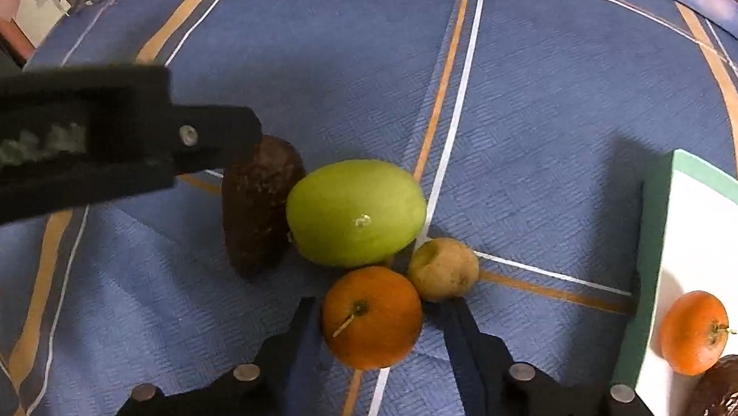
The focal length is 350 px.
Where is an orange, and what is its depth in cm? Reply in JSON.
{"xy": [371, 317], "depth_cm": 10.7}
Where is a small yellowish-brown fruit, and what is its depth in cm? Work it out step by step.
Location: (444, 268)
Opposite edges: (422, 243), (463, 294)
Size in pixels = √((463 - 422)² + (294 - 243)²) = 65 px
Physical size ≈ 2.4 cm
Depth = focal length · physical size / size in pixels = 350 · 2.4 / 65 = 12.9 cm
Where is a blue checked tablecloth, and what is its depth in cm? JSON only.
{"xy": [552, 82], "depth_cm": 16.1}
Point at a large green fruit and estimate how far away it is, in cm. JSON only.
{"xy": [357, 211], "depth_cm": 11.5}
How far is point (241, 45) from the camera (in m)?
0.194
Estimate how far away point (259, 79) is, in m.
0.181
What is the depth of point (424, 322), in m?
0.130
